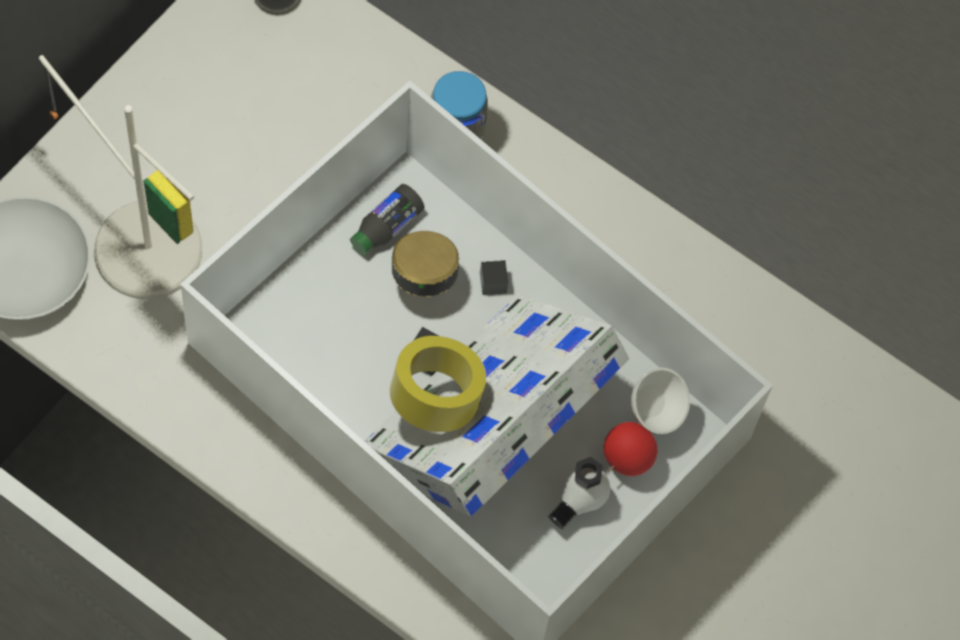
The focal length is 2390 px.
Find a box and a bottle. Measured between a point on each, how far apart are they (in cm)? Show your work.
Box: pixel (514, 405), depth ≈ 284.6 cm
Bottle: pixel (387, 219), depth ≈ 305.9 cm
Gap across the image ≈ 28.1 cm
Depth gap = 305.9 - 284.6 = 21.3 cm
Distance = √(gap across the image² + depth gap²) = √(28.1² + 21.3²) = 35.3 cm
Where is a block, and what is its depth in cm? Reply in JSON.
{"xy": [494, 277], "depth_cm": 304.6}
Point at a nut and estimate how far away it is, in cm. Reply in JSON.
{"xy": [592, 465], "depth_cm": 290.6}
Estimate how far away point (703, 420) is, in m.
3.014
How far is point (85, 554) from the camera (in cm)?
230.1
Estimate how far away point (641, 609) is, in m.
2.906
